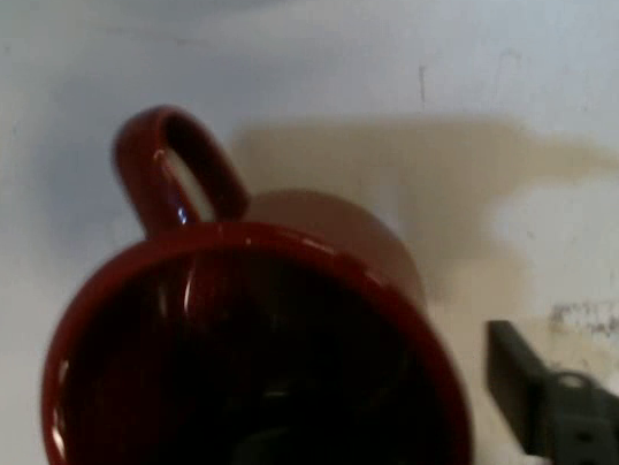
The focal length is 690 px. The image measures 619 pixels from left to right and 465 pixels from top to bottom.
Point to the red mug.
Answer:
[254,367]

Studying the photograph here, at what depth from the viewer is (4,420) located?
270mm

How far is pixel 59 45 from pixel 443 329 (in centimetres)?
16.2

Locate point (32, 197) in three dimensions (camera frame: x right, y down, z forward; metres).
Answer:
(-0.099, -0.013, 0.248)

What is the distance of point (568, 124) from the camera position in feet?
0.723

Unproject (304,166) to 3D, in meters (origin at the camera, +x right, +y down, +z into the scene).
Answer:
(-0.002, -0.022, 0.233)

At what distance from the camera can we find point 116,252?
0.248 metres

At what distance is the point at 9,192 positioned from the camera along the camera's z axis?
0.248 m

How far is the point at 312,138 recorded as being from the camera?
9.09 inches

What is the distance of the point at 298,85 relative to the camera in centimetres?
22.8

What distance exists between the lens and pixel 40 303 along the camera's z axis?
0.257 meters

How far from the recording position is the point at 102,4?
0.755ft

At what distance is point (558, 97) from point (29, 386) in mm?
215

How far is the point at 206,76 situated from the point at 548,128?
4.36 inches

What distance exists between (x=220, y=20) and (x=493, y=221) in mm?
110
